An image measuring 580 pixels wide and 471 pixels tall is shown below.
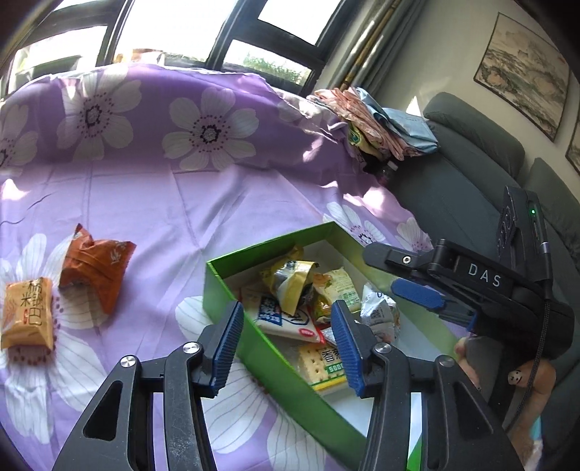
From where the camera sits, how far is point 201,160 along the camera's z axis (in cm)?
43.3

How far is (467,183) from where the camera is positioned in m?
0.642

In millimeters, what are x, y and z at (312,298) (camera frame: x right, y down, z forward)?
(30, 61, 265)

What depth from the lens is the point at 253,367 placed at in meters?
0.175

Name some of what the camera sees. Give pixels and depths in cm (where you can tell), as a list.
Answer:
- green box (217, 286): 17.4 cm
- orange-brown packet (96, 272): 15.2 cm
- yellow-orange packet (27, 313)
- grey sofa (471, 188): 63.0 cm

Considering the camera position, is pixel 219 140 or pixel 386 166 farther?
pixel 386 166

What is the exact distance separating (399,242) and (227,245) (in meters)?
0.471

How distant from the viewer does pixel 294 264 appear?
0.781 ft

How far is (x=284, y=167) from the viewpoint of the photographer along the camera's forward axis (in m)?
0.529

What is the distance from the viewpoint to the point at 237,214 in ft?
1.158

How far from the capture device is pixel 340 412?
17.9 cm

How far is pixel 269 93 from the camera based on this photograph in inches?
18.55

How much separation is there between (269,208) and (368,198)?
1.480 feet

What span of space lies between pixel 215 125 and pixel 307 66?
1059mm

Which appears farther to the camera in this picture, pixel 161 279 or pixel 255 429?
pixel 161 279

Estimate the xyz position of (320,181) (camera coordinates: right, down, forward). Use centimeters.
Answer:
(8.9, -18.1, 59.3)

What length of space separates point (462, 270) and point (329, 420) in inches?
5.18

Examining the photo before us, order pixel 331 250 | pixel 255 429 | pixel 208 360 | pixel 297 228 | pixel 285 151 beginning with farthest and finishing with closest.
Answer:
pixel 285 151 → pixel 297 228 → pixel 331 250 → pixel 255 429 → pixel 208 360
